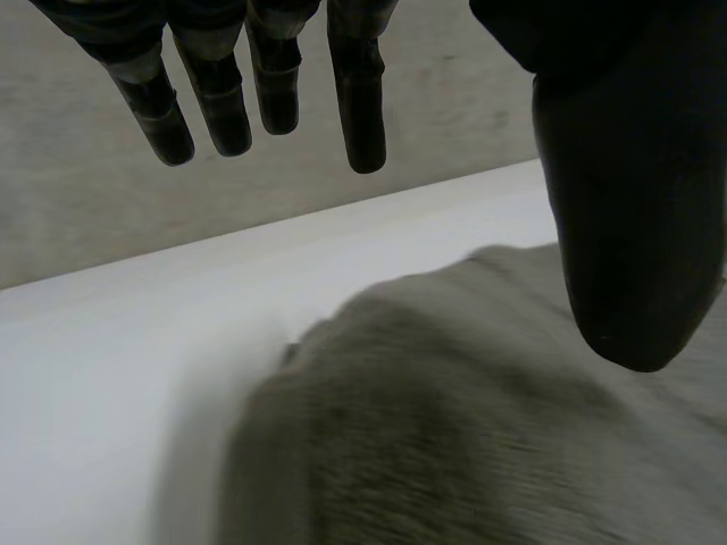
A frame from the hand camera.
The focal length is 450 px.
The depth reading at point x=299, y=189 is 24 inches.
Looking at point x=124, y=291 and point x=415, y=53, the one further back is point x=415, y=53.
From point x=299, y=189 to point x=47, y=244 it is 12 inches.
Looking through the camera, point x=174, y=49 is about 20 inches away.
